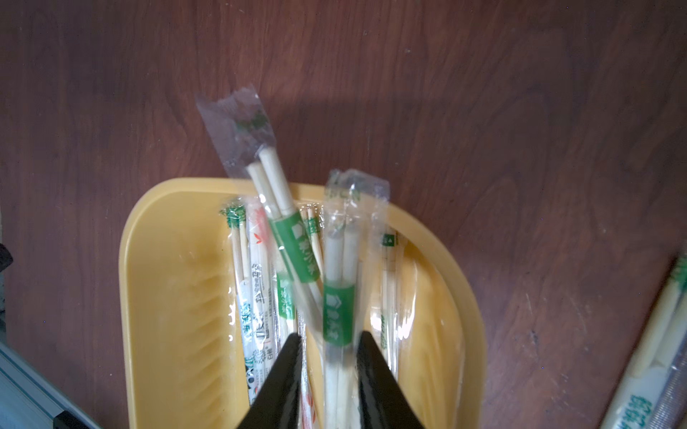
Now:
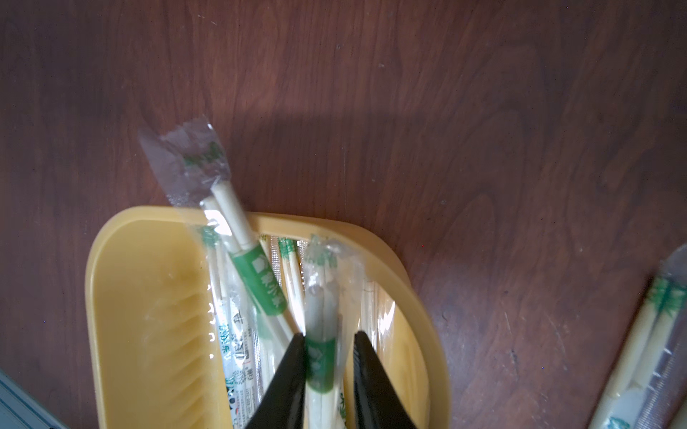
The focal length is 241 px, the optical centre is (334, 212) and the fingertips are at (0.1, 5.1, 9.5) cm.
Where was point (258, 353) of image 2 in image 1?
[278, 332]
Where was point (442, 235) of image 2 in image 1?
[464, 217]
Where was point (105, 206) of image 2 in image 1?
[127, 190]
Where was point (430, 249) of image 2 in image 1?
[452, 231]
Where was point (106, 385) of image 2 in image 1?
[133, 357]
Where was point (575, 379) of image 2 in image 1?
[596, 360]
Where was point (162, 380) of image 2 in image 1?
[183, 357]
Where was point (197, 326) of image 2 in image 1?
[217, 307]
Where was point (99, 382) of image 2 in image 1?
[126, 354]
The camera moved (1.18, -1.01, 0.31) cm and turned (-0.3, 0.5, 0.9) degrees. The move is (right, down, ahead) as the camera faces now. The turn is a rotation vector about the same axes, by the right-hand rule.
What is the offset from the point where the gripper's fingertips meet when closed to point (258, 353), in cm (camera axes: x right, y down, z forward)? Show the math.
Match in image 1: (278, 332)
Lens distortion: small
With the camera's turn undone = (278, 332) rotated by (0.3, -0.5, -0.9) degrees = (278, 332)
Parallax in y = 332 − 353 = -21 px
Pixels from centre = 332 − 212 = 120 px
Depth = (focal length × move down − pixels from centre × move ahead) / parallax = (241 × (-1.01) − 120 × 0.31) / (-21) = (-243.41 − 37.2) / (-21) = -280.61 / (-21) = 13.4 cm
Right of the camera ≈ -4.2 cm
Down from the camera ≈ 7.4 cm
Offset = (right, down, depth) − fingertips = (-4.2, 7.4, 13.4) − (0.1, 5.1, 9.5) = (-4.3, 2.3, 3.9) cm
Between the fingers? no
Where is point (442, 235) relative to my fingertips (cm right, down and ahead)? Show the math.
Match in image 1: (464, 217)
Lens distortion: small
With the camera's turn undone = (464, 217) rotated by (0.3, -0.5, -0.9) degrees = (461, 214)
Parallax in y = 214 − 235 = -21 px
Pixels from centre = 214 − 212 = 2 px
Depth = (focal length × move down − pixels from centre × move ahead) / parallax = (241 × (-1.01) − 2 × 0.31) / (-21) = (-243.41 − 0.62) / (-21) = -244.03 / (-21) = 11.6 cm
Right of the camera = (x − centre x) × depth / focal length = (442 − 334) × 11.6 / 241 = 5.2 cm
Down from the camera = (y − centre y) × depth / focal length = (235 − 212) × 11.6 / 241 = 1.1 cm
Offset = (right, down, depth) − fingertips = (5.2, 1.1, 11.6) − (0.1, 5.1, 9.5) = (5.1, -4.0, 2.1) cm
Between the fingers? no
